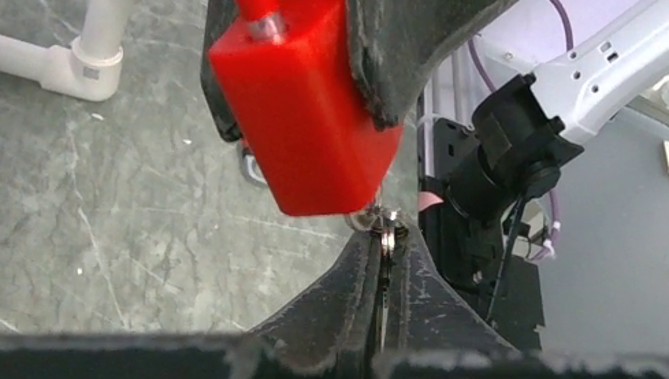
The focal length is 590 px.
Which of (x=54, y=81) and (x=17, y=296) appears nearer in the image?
(x=17, y=296)

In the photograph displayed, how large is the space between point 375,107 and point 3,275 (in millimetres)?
372

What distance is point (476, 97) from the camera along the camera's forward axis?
691 mm

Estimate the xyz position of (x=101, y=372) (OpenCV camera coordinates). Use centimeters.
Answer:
(-1.3, 1.0, 3.5)

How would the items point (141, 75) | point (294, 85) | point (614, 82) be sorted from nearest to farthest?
point (294, 85) < point (614, 82) < point (141, 75)

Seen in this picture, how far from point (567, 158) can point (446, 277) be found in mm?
146

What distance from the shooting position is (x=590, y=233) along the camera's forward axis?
0.64 meters

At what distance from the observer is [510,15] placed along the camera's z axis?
74.1 cm

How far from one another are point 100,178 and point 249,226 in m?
0.11

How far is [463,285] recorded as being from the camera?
514mm

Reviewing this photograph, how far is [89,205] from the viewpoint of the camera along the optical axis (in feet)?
1.43

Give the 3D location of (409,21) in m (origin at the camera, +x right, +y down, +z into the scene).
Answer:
(0.013, -0.029, 0.101)

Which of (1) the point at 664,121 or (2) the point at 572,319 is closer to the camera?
(2) the point at 572,319

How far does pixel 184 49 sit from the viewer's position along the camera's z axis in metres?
0.55

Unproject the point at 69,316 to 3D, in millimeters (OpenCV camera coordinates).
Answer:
(-161, 78, 391)

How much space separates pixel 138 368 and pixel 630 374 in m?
0.03

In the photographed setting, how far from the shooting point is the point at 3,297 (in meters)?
0.38

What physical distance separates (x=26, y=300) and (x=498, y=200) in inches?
14.30

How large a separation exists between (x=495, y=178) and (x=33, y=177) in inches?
14.02

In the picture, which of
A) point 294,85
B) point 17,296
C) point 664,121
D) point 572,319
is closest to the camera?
point 294,85

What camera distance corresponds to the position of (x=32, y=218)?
1.366 feet

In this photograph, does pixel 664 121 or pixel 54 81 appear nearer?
pixel 54 81

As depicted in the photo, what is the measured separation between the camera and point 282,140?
89 mm
